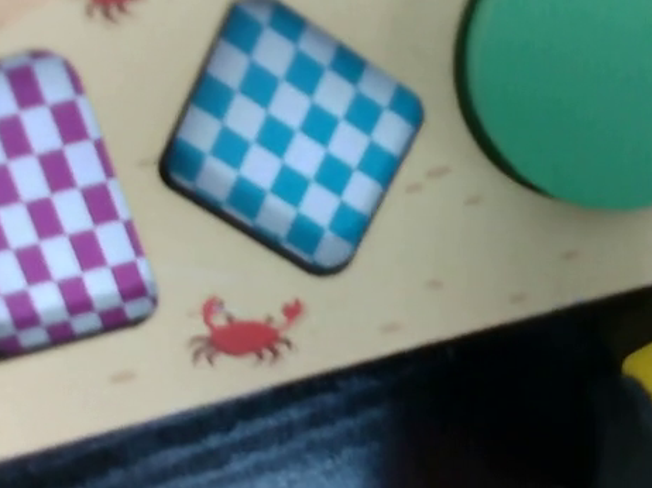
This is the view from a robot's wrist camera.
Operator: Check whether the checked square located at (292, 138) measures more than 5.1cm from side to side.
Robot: No
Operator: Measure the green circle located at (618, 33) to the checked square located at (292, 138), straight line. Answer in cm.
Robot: About 4.2cm
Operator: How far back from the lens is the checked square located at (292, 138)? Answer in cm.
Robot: About 10.9cm
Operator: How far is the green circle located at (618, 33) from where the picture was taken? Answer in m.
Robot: About 0.103m
